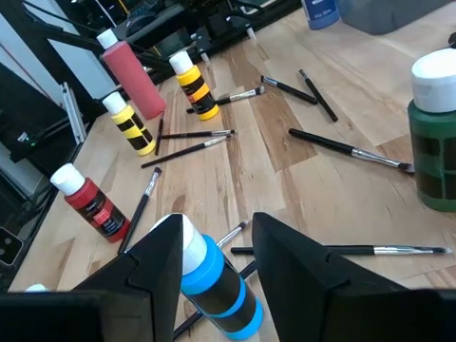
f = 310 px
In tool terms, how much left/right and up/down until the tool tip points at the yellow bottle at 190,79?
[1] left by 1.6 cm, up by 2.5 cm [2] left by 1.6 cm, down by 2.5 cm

1

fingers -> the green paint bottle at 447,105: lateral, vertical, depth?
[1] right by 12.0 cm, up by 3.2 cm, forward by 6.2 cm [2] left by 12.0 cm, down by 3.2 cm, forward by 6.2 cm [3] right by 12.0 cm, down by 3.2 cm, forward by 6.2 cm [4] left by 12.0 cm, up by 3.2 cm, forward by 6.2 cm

1

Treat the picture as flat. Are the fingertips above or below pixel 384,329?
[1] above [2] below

1

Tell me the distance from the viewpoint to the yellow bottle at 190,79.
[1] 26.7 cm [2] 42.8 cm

2

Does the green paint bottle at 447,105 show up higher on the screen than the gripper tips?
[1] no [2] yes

2

